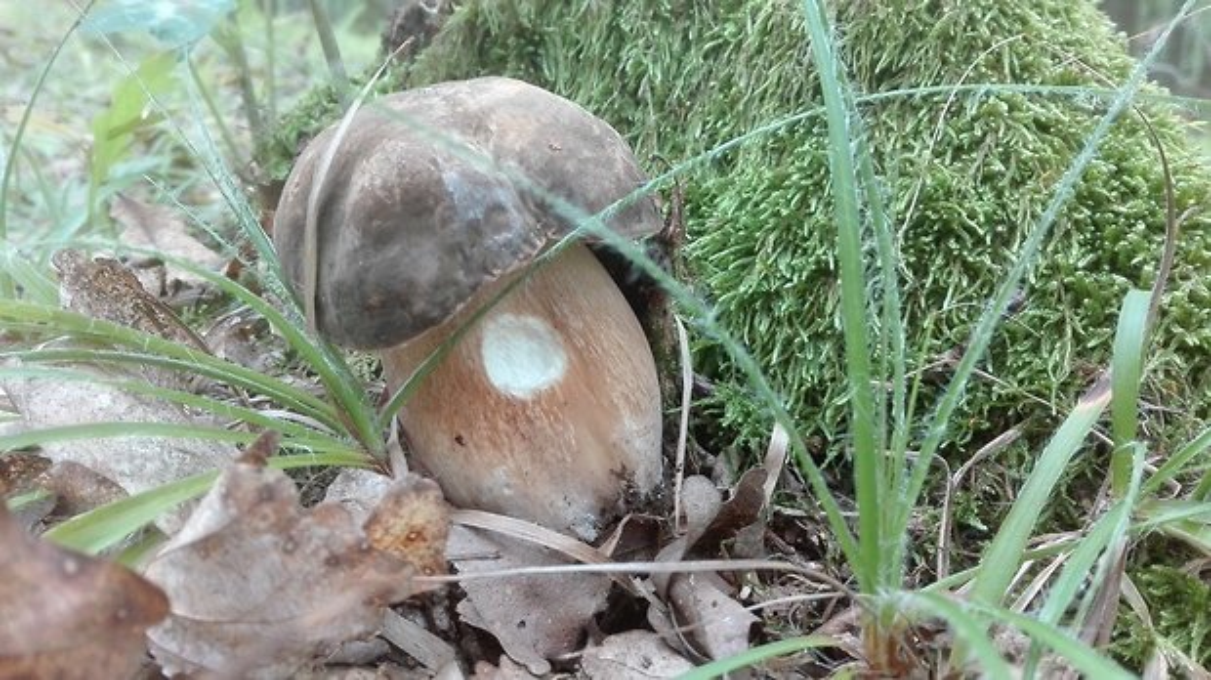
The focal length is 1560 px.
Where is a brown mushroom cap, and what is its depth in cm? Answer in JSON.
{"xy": [446, 200], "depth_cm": 36.8}
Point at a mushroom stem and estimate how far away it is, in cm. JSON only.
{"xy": [538, 401], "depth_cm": 41.1}
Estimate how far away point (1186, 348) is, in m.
0.422
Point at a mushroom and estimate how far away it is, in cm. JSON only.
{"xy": [454, 258], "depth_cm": 36.6}
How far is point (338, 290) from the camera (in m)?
0.376
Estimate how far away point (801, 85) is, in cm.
47.7
